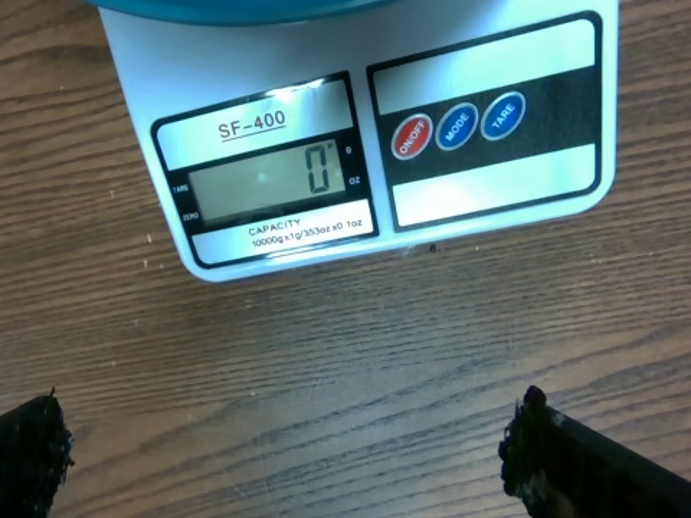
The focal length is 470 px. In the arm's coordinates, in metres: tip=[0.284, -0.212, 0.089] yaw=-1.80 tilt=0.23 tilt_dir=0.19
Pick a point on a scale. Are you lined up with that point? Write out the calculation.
Scale: pixel (396, 124)
Where the gripper would land: (318, 284)
Gap right in the image: about 0.025 m
Gap up in the image: about 0.062 m
Image right, in the arm's axes = (cos(yaw), sin(yaw)) = (cos(-1.80), sin(-1.80)) = (-0.227, -0.974)
Image up, in the arm's axes = (-sin(yaw), cos(yaw)) = (0.974, -0.227)
Move = gap right * image right + gap up * image up = 0.025 * (-0.227, -0.974) + 0.062 * (0.974, -0.227) = (0.055, -0.038) m
Target = tip + move = (0.284, -0.212) + (0.055, -0.038) = (0.339, -0.250) m
Distance to move = sqrt(0.055^2 + (-0.038)^2) = 0.067 m
Lined up (within 0.02 m)? 0.067 >= 0.02, so no
